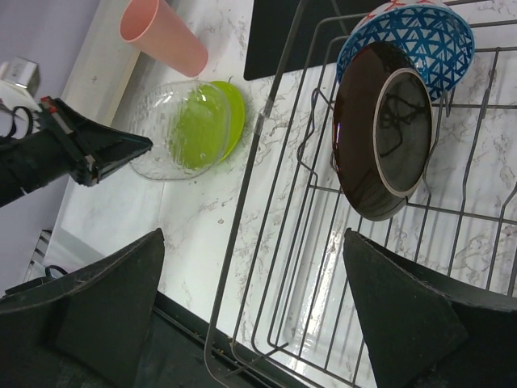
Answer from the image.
**Tell me which way the blue patterned bowl @ (428, 30) should move sideways to be centred in the frame.
[1] left [2] right**
1

**Determine whether the dish rack @ (320, 353) is down or up from the blue patterned bowl @ (428, 30) in the image.
[1] down [2] up**
1

**Quick check: is the end effector to the left of the dish rack @ (320, 353)?
[1] Yes [2] No**
1

